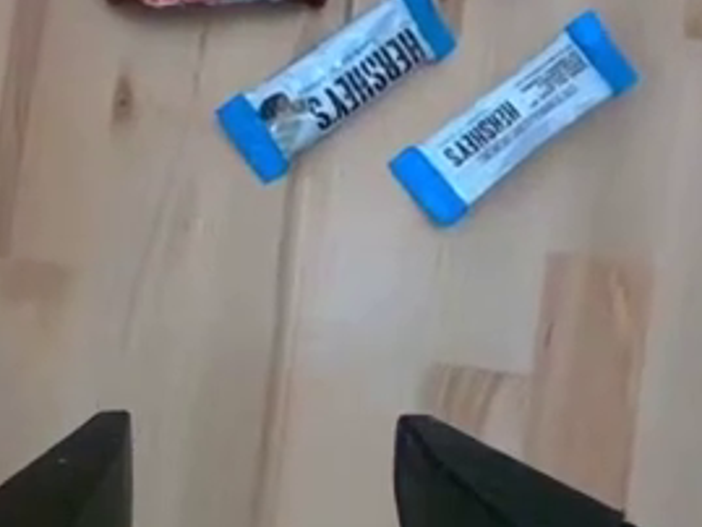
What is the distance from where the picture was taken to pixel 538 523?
3.10 inches

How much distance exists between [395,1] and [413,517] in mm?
267

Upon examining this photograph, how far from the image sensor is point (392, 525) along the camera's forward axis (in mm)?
331

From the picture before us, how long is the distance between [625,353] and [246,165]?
0.540 ft

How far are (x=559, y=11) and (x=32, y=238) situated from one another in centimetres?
22.6

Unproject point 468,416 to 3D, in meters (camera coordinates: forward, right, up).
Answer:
(0.339, 0.044, -0.059)

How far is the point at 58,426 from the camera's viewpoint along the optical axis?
310 mm

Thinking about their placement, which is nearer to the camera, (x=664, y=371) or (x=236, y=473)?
(x=236, y=473)

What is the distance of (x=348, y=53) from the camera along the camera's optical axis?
1.083 feet

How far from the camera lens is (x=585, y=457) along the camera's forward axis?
34.7 centimetres

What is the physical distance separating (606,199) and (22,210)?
22.9 cm

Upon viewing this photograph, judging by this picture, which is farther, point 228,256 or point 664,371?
point 664,371

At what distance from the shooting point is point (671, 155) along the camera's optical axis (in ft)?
1.188

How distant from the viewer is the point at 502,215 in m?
0.348

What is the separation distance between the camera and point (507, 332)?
34.5 cm

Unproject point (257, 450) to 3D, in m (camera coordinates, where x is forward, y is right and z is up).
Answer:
(0.323, -0.037, -0.072)

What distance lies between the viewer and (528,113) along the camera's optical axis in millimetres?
338

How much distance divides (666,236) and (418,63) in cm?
11.8

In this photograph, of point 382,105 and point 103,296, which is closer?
point 103,296

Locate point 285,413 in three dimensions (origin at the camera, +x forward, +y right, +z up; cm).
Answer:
(32.6, -2.6, -5.8)

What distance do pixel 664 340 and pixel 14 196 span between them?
26.0 cm
